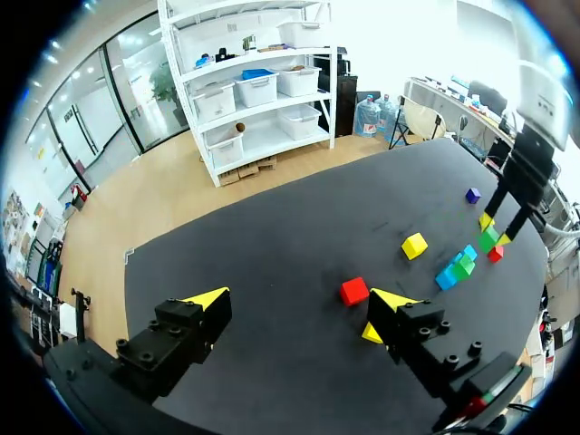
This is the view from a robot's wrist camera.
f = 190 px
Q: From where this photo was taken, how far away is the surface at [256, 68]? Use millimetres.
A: It's 1255 millimetres away.
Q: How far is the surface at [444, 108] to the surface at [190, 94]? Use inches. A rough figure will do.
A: Just about 129 inches.
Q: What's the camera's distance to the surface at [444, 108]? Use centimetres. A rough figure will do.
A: Roughly 190 centimetres.
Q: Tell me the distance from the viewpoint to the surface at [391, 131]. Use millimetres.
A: Depth: 1718 millimetres.
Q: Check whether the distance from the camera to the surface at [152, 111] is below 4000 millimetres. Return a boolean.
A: true
